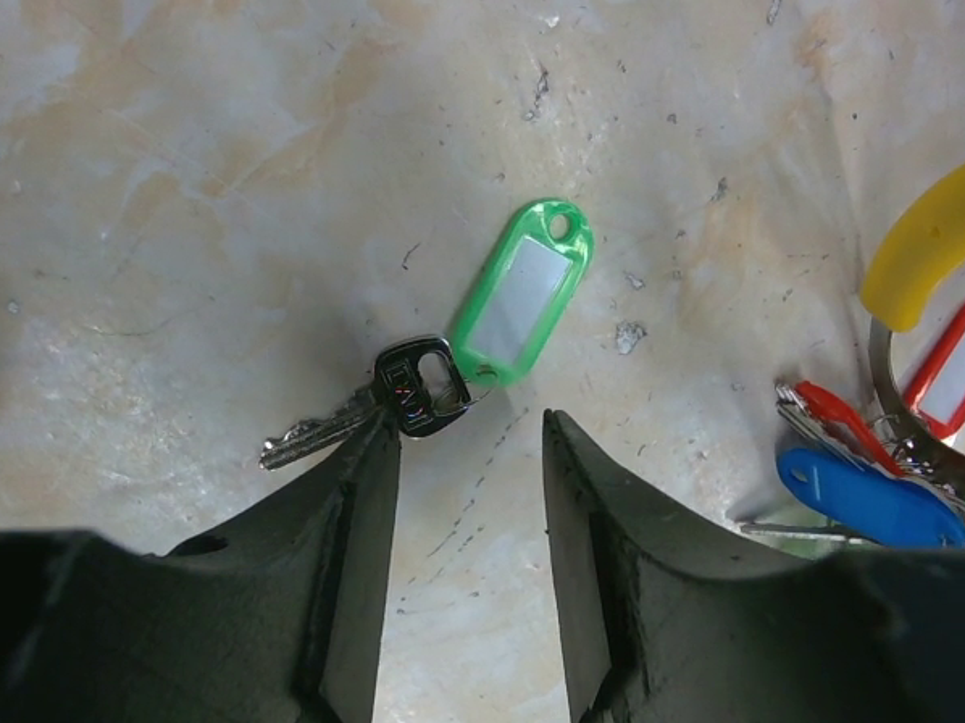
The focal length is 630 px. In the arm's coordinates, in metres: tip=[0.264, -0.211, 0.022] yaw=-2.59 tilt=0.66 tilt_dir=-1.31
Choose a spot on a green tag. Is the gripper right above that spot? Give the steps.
Green tag: pixel (522, 292)
Where the gripper would land: (464, 412)
Gap right in the picture ≈ 0.015 m
Gap up in the picture ≈ 0.030 m
Picture right, in the arm's axes = (cos(yaw), sin(yaw)) = (cos(-2.59), sin(-2.59)) = (-0.852, -0.524)
Picture up, in the arm's axes = (-sin(yaw), cos(yaw)) = (0.524, -0.852)
Move = gap right · picture right + gap up · picture up = 0.015 · (-0.852, -0.524) + 0.030 · (0.524, -0.852) = (0.003, -0.033) m
New position = tip + move = (0.264, -0.211) + (0.003, -0.033) = (0.267, -0.244) m
Length of the move = √(0.003² + (-0.033)²) = 0.033 m
Lined up (within 0.02 m)? 0.033 ≥ 0.02, so no
